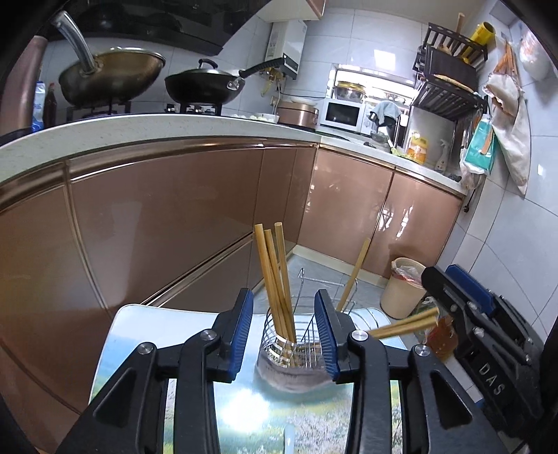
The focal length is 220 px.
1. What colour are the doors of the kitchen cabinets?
The cabinet doors are a glossy brown.
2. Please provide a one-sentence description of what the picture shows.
Black robotic grippers are positioned around a wire basket containing chopsticks on a glossy printed table, in a kitchen with brown cabinets and pans on the stove.
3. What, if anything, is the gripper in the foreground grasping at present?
Nothing; its fingers are open.
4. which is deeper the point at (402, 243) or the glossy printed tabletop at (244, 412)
the point at (402, 243)
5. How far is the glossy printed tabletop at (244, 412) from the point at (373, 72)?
1991 mm
